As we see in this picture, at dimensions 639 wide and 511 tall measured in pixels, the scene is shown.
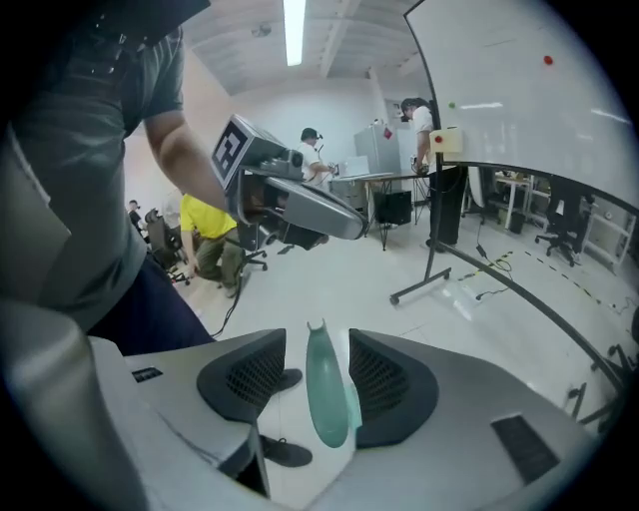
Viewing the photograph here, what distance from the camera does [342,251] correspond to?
201.5 cm

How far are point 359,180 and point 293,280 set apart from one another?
4.596 feet

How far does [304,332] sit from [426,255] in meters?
1.525

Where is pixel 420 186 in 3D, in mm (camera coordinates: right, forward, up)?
(2573, 3162, 1636)

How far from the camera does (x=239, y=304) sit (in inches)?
56.60

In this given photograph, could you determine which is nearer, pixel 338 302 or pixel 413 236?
pixel 338 302

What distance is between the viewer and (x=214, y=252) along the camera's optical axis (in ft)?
4.778

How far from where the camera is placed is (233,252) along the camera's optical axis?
55.69 inches

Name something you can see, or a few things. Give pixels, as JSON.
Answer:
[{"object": "handle", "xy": [324, 394]}]

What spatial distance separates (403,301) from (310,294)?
811 mm

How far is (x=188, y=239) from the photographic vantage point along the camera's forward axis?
4.292 ft

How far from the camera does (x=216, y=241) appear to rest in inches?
57.82

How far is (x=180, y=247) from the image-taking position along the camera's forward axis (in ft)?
7.917

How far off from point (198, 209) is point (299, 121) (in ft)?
8.576

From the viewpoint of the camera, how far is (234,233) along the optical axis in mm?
1487

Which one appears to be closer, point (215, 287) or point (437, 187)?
point (437, 187)

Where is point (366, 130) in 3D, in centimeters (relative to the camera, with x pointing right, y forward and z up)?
(89.7, 223.3, 220.5)

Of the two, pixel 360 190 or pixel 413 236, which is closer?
pixel 413 236
